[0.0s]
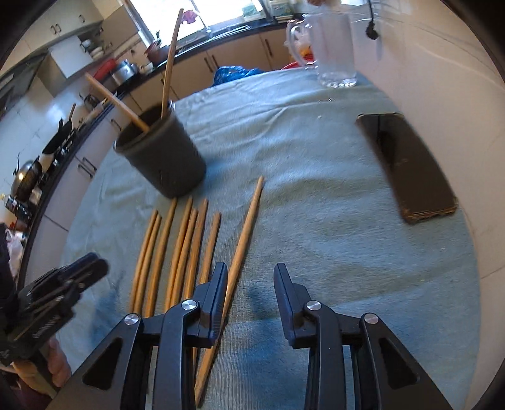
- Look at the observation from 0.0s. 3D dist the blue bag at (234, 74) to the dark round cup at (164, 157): 693 mm
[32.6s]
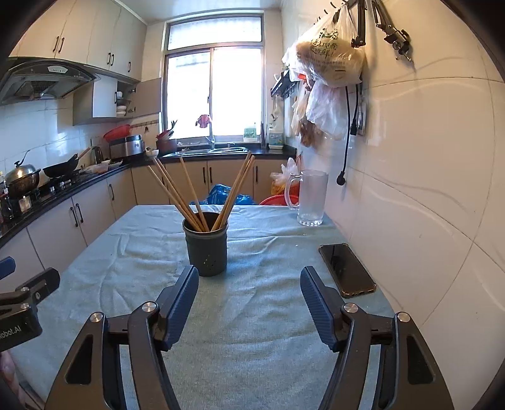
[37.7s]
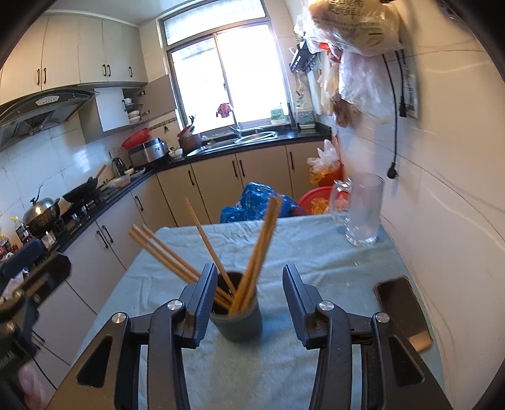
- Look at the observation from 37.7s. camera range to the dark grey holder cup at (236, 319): 225 mm
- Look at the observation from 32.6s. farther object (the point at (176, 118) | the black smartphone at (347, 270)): The point at (176, 118)
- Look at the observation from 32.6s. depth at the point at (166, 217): 591 mm
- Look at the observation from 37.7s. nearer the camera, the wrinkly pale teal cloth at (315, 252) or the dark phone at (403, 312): The dark phone
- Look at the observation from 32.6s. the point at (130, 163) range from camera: 1477 mm
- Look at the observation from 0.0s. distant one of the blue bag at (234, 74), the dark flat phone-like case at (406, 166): The blue bag
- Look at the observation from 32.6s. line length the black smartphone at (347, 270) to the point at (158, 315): 384 mm
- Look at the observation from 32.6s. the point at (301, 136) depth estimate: 1058 mm
